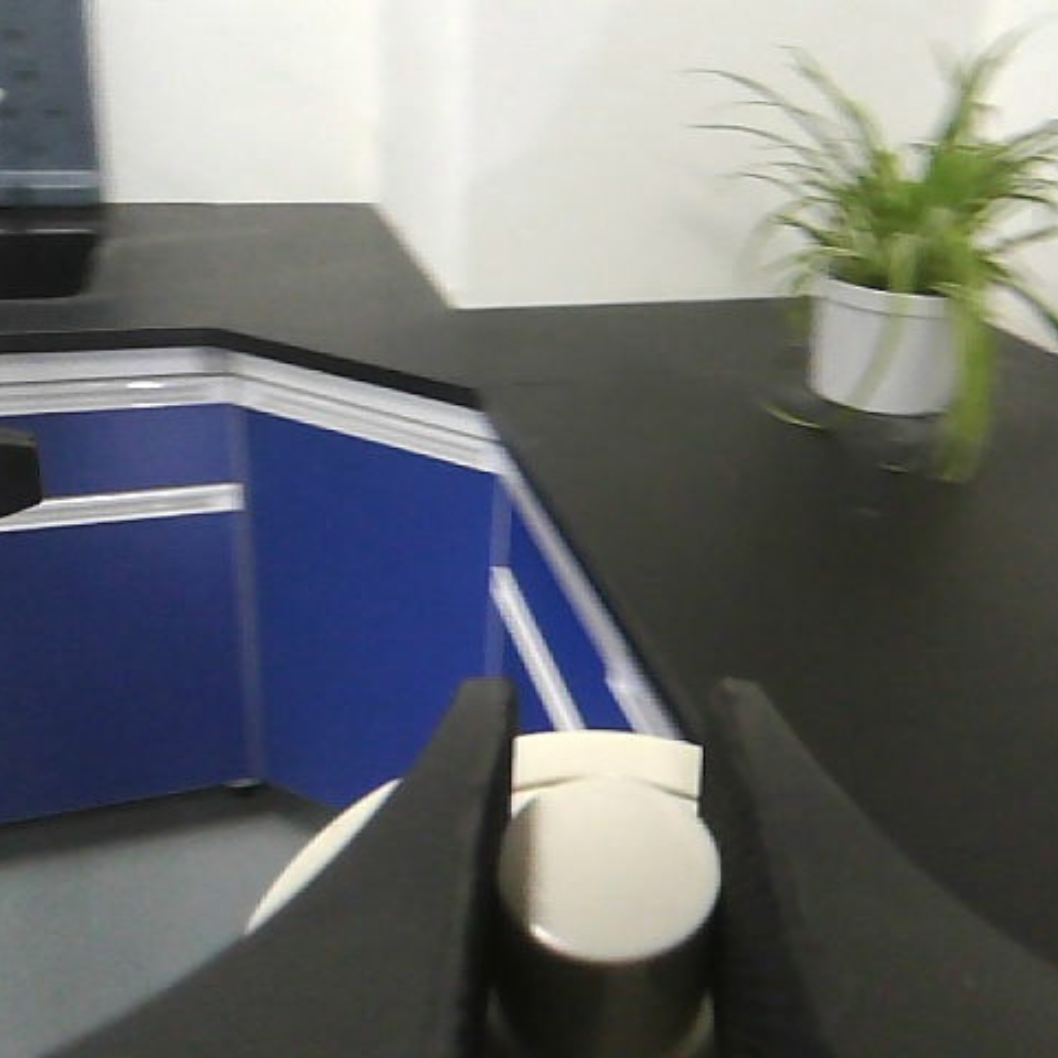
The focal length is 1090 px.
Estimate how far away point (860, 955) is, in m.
0.071
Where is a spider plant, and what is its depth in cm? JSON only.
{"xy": [933, 214], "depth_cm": 99.8}
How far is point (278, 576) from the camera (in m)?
1.359
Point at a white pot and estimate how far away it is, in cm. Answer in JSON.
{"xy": [880, 347], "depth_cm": 105.2}
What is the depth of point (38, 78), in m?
1.639
